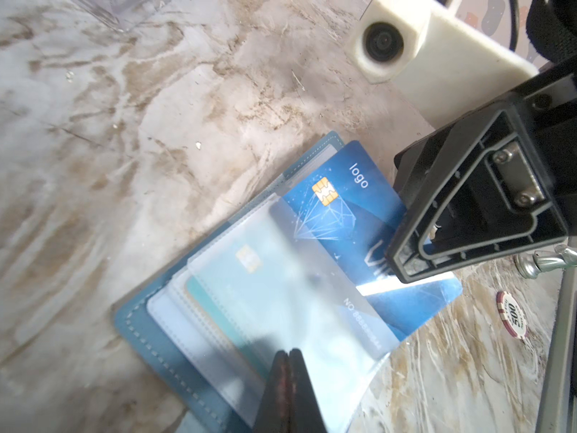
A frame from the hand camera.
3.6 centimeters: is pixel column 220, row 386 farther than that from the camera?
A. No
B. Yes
B.
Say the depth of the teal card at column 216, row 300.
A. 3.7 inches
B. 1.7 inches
A.
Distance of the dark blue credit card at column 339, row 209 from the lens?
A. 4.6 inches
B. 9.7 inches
A.
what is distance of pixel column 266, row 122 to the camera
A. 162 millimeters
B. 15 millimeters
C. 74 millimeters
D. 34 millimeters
A.
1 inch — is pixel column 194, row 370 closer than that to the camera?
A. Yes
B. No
B.
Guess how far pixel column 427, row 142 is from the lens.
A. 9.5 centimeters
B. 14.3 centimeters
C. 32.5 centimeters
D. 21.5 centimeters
B.
